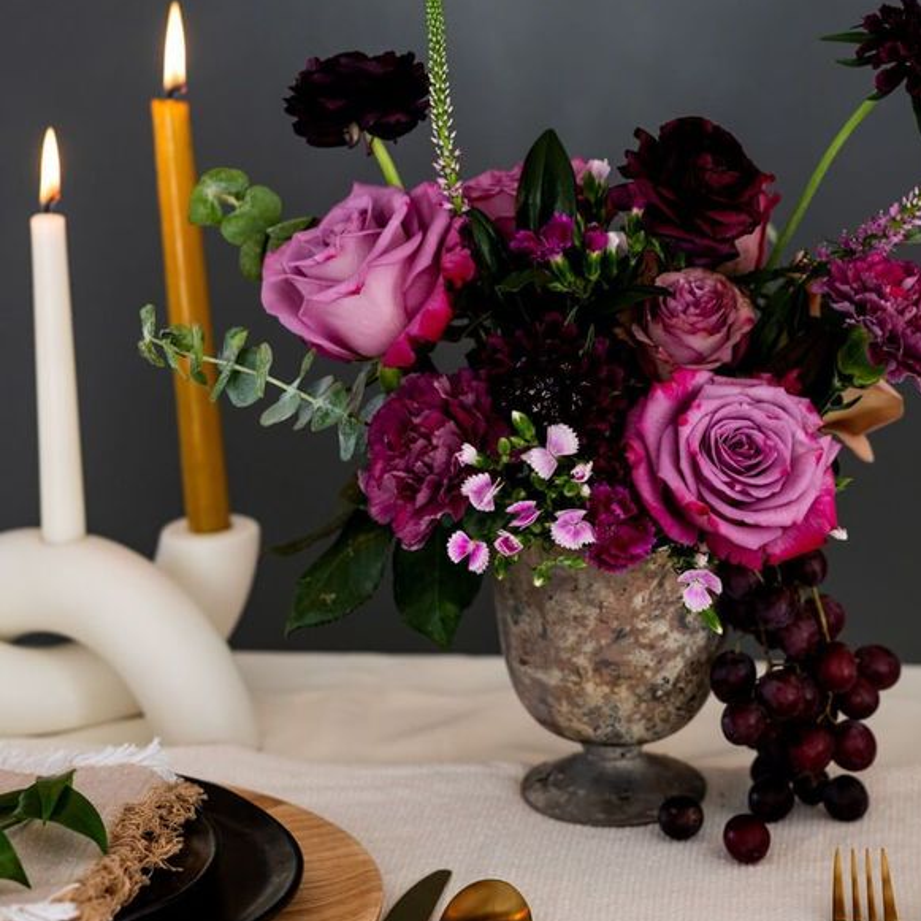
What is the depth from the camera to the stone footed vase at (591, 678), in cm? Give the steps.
Edges: (603, 570), (603, 828)
Physical size across the line of sight ≈ 12.4 cm
Size in the image = 828 - 570 = 258 px
Focal length ≈ 1770 px
Distance = focal length * physical size / size in the image = 1770 * 12.4 / 258 = 85.1 cm
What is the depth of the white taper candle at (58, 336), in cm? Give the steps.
Edges: (48, 128), (64, 544)
Physical size across the line of sight ≈ 23.1 cm
Size in the image = sqrt((64 - 48)^2 + (544 - 128)^2) = 416 px
Distance = focal length * physical size / size in the image = 1770 * 23.1 / 416 = 98.3 cm
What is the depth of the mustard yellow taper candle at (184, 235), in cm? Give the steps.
Edges: (168, 9), (214, 535)
Physical size across the line of sight ≈ 31.4 cm
Size in the image = sqrt((214 - 168)^2 + (535 - 9)^2) = 528 px
Distance = focal length * physical size / size in the image = 1770 * 31.4 / 528 = 105.3 cm
